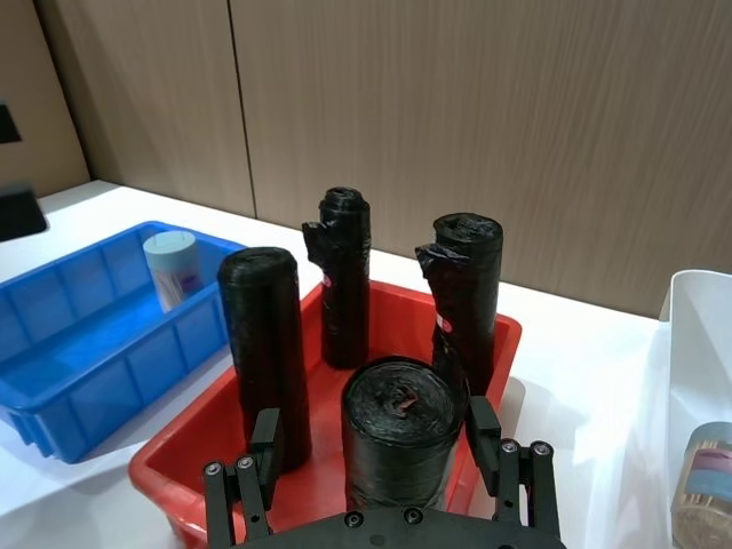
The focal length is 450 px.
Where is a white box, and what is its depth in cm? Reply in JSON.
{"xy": [686, 343], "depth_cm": 36.5}
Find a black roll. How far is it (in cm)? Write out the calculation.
Pixel: (400, 435)
Opposite edges: (342, 433), (459, 432)
Apparent size = √((459 - 342)² + (433 - 432)²) = 117 px
Actual size ≈ 4.2 cm
Distance = focal length × actual size / apparent size = 450 × 4.2 / 117 = 16.2 cm
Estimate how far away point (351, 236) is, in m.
0.341
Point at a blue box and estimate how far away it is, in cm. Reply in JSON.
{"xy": [70, 343], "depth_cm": 44.0}
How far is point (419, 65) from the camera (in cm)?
48.1
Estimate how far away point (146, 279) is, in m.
0.526
